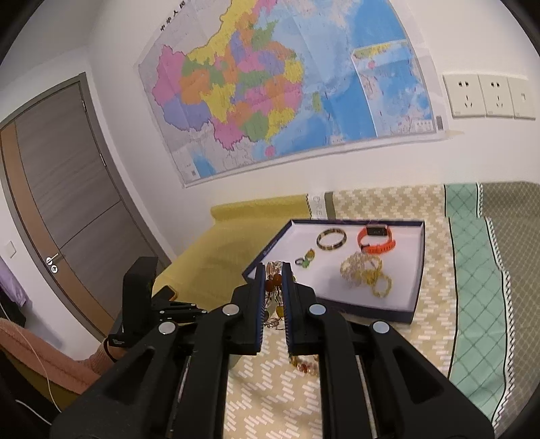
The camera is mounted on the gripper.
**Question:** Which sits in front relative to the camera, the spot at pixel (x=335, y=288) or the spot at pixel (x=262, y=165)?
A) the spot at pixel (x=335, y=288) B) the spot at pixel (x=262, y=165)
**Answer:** A

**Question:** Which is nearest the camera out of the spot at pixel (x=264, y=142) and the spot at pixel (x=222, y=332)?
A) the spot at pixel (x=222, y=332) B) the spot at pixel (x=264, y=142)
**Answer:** A

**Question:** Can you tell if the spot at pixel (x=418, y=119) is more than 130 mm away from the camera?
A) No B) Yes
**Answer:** B

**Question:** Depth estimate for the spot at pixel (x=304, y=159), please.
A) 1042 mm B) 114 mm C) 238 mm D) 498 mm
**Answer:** D

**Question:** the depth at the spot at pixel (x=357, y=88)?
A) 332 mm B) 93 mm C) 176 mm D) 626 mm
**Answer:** A

